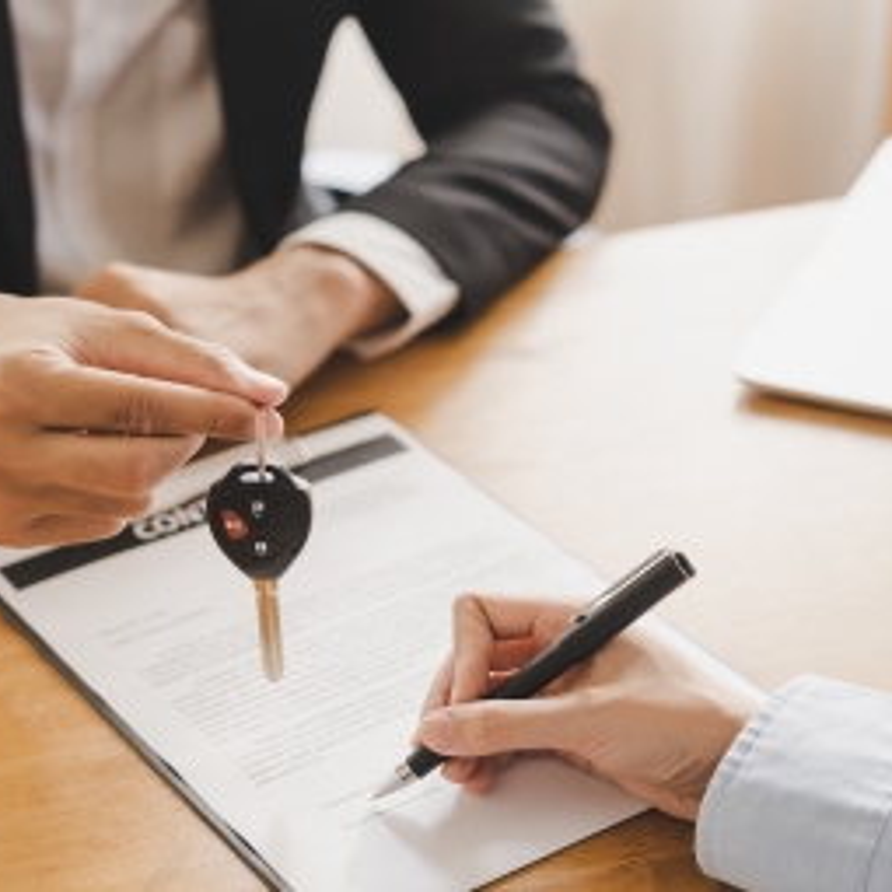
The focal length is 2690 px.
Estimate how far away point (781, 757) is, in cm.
100.6
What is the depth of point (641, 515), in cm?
119.8
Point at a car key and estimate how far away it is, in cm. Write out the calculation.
Pixel: (260, 533)
Edge pixels: (257, 414), (274, 680)
Span in the image = sqrt((274 - 257)**2 + (680 - 414)**2) = 267 px
True span ~ 10.4 cm
Depth = focal length * true span / span in the image = 2690 * 10.4 / 267 = 104.8 cm
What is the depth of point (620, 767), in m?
1.02
